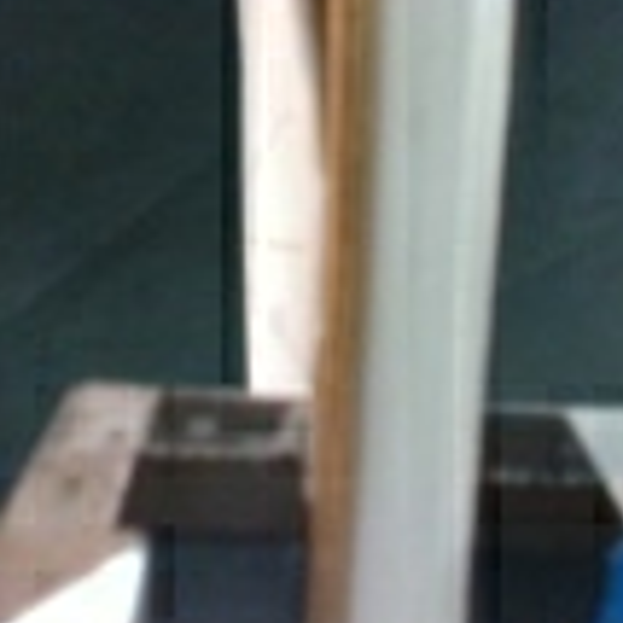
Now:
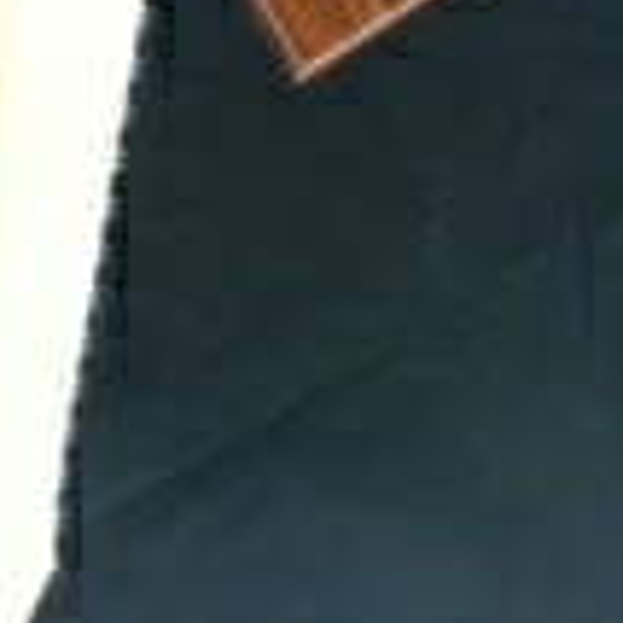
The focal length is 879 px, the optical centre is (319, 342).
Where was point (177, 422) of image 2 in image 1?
[75, 221]
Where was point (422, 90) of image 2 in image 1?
out of view
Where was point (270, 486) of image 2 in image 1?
[159, 266]
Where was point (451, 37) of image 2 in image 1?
out of view
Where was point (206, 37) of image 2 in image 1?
out of view
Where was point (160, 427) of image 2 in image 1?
[61, 228]
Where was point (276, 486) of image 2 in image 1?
[164, 265]
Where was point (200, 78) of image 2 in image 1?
out of view
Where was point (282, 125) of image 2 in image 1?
out of view
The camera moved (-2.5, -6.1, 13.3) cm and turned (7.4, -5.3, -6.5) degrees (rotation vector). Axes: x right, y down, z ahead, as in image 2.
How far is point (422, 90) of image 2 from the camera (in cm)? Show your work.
Match in image 1: out of view, so can't triangulate
Depth ≈ 41.7 cm
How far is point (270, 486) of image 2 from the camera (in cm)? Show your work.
Match in image 1: (159, 266)
Lens distortion: small
Without the rotation = (159, 266) rotated by (-7.4, 5.3, 6.5) degrees = (245, 367)
Parallax in y = 367 − 486 = -119 px
Pixels from centre = 367 − 342 = 25 px
Depth = (focal length × move down − pixels from centre × move ahead) / parallax = (879 × (-6.1) − 25 × 13.3) / (-119) = (-5361.9 − 332.5) / (-119) = -5694.4 / (-119) = 47.9 cm
